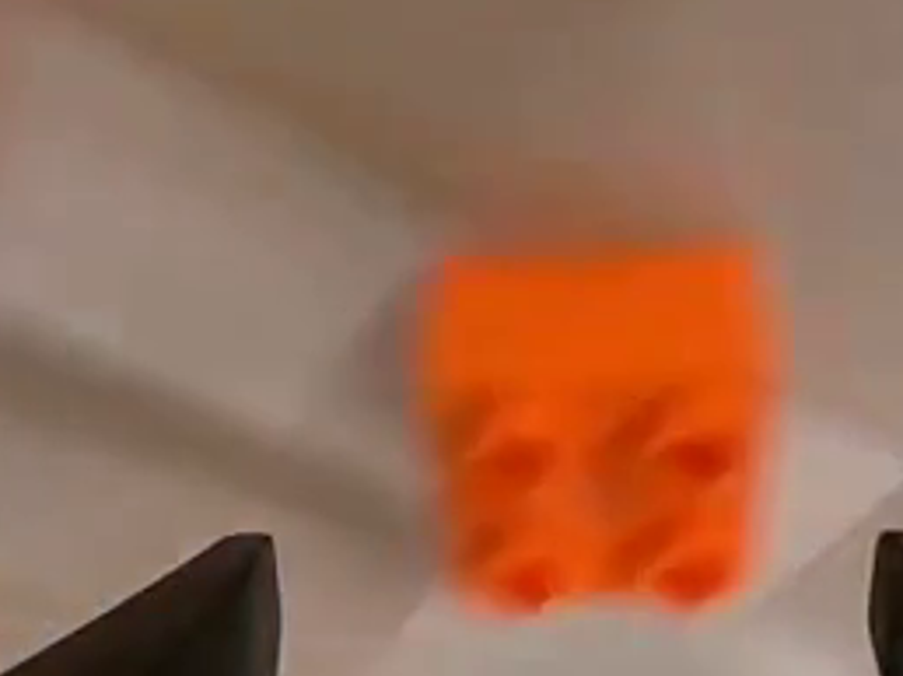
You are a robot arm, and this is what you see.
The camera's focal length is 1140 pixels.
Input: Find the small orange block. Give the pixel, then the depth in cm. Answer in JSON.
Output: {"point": [596, 418], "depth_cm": 11.0}
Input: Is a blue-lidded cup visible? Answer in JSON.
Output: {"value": false}
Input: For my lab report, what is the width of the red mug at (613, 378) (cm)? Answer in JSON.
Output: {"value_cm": null}
